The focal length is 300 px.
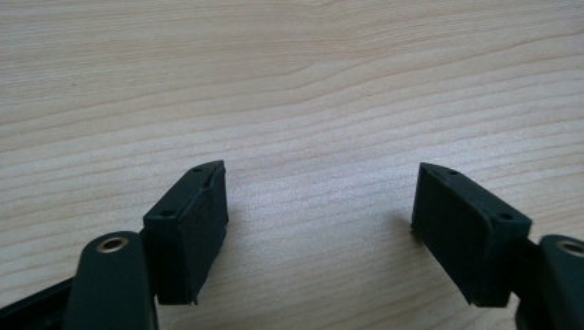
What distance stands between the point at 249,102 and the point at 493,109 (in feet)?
0.362

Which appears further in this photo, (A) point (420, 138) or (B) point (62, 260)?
(A) point (420, 138)

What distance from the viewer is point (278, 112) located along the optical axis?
0.426 ft

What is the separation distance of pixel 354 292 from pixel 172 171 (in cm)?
7.8

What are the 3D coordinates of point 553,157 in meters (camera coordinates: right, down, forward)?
(0.109, -0.003, 0.122)

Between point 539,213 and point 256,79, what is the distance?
12.6 cm

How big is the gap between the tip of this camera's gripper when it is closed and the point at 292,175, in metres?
0.010

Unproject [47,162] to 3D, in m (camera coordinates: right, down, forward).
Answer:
(-0.094, -0.001, 0.115)

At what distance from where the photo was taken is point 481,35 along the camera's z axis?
16.1cm

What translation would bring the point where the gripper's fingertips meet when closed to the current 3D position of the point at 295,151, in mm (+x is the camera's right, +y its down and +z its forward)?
(-9, -12, 8)

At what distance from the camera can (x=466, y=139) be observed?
4.94 inches

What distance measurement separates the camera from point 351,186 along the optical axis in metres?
0.113

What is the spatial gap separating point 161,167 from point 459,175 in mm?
102

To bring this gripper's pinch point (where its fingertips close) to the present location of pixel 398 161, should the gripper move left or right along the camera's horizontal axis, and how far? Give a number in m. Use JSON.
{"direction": "right", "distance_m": 0.033}

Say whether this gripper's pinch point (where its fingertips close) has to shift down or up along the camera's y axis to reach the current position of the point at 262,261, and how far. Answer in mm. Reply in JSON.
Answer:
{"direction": "down", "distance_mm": 26}

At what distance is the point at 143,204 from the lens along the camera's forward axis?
107mm

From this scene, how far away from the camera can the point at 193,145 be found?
0.120 metres

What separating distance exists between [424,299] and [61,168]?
13.8 cm

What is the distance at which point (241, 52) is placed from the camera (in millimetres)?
148

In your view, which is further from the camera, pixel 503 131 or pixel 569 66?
pixel 569 66

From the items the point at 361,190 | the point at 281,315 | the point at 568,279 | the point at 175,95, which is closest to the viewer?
the point at 568,279

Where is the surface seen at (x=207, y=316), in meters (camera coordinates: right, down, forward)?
(-0.025, 0.046, 0.090)

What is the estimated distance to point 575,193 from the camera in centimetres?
11.4

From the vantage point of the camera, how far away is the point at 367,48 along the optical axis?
0.152 meters

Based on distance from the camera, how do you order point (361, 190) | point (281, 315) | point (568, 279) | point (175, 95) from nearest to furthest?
point (568, 279)
point (281, 315)
point (361, 190)
point (175, 95)

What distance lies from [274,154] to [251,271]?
4.5 cm

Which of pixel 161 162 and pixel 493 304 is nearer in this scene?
pixel 493 304
